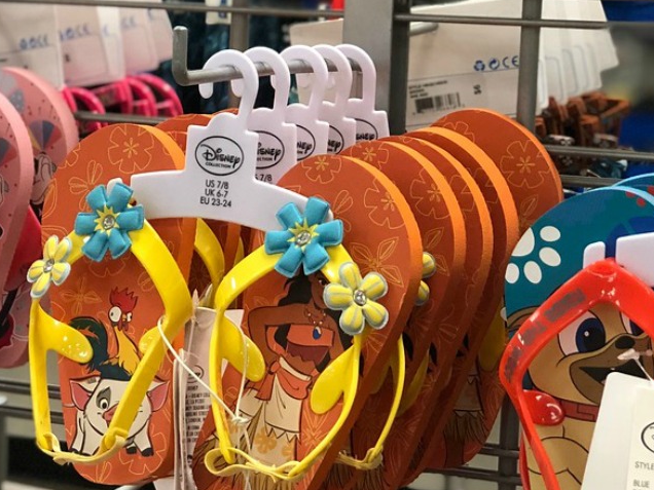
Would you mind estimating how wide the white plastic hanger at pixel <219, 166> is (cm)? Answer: 7.2 cm
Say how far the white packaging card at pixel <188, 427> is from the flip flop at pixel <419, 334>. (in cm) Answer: 10.7 cm
